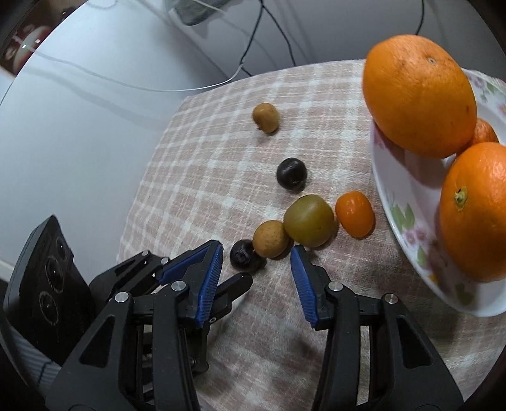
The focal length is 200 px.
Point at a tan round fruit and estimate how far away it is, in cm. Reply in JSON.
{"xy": [271, 239], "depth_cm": 12.8}
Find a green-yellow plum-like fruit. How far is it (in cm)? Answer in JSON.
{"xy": [308, 220], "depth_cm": 11.1}
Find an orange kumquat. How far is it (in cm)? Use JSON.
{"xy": [355, 214], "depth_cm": 10.3}
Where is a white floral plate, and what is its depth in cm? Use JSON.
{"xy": [398, 202], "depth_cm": 8.2}
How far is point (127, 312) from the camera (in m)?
0.053
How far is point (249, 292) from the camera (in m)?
0.139
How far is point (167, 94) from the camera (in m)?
0.356
